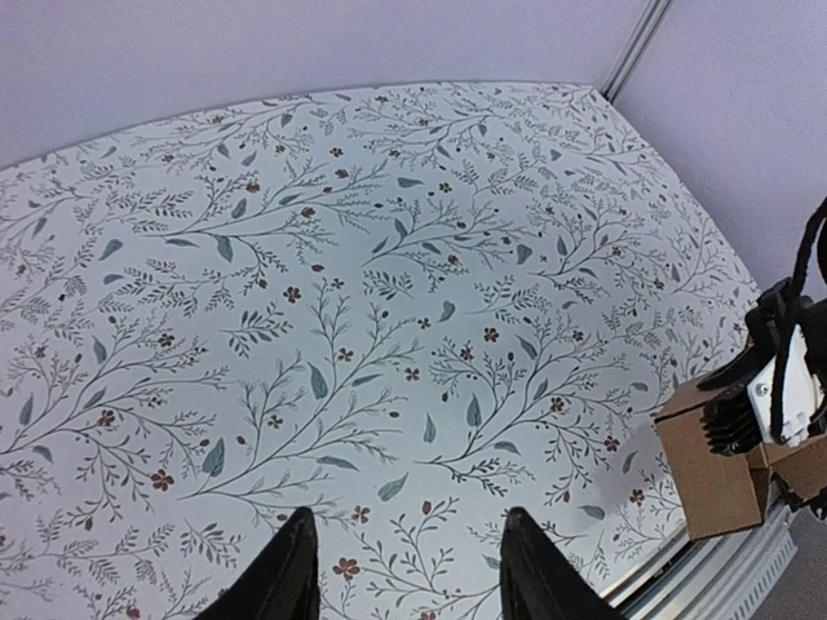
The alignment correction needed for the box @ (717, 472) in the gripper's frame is 0.221 m to the right and 0.128 m down.
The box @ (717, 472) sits 0.280 m from the gripper's fingertips.
